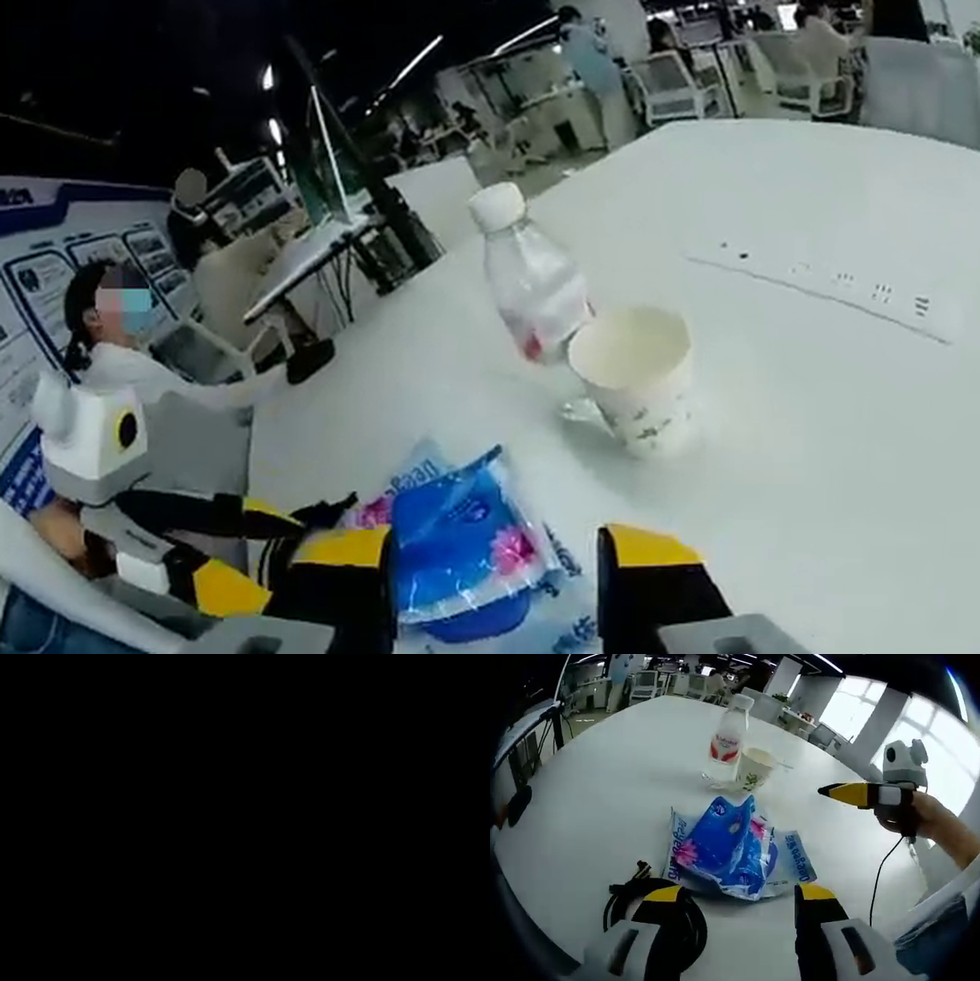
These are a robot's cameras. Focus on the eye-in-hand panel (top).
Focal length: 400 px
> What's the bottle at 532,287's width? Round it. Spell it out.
five centimetres
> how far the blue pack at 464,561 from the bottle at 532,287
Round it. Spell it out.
seventeen centimetres
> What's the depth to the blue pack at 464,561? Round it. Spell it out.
twenty-two centimetres
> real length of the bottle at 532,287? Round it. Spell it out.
ten centimetres
